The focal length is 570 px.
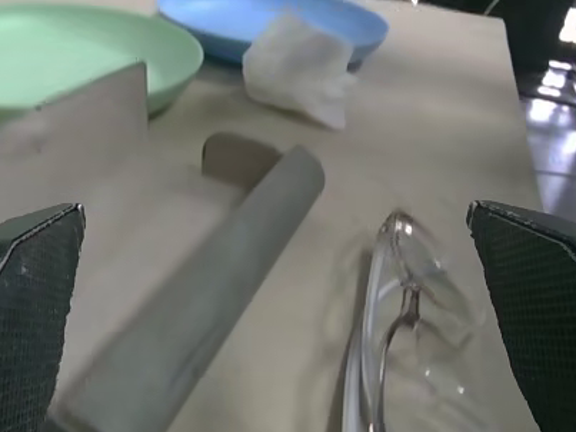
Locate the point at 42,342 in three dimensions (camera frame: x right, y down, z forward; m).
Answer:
(-0.036, 0.018, 0.079)

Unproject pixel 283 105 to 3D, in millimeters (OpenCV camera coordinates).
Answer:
(-3, -63, 320)

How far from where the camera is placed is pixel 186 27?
0.365m

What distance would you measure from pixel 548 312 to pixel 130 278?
0.141 meters

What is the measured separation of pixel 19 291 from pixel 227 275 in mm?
98

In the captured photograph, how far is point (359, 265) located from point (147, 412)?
0.112 metres

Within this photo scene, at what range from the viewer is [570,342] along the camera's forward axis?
7.7 cm

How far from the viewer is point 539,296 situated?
0.084 metres

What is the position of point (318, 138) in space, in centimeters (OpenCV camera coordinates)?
(1.6, -4.3, 31.0)

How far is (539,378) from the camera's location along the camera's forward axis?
3.37 inches

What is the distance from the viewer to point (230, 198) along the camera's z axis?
23.9 cm

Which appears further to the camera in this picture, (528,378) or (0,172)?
(0,172)

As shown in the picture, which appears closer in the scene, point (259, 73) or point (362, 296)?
point (362, 296)

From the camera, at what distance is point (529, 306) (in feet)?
0.288

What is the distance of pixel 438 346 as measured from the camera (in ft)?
0.594

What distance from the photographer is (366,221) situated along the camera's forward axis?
246 mm

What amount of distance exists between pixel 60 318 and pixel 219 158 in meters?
0.161

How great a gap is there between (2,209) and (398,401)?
0.128m

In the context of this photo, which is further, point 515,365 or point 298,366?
point 298,366

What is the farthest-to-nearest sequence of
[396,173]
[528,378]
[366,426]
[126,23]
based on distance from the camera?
[126,23] > [396,173] > [366,426] > [528,378]

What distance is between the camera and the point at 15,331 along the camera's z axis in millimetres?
69

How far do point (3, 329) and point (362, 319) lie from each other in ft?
0.452

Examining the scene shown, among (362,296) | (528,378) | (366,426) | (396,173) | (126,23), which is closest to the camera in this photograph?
(528,378)
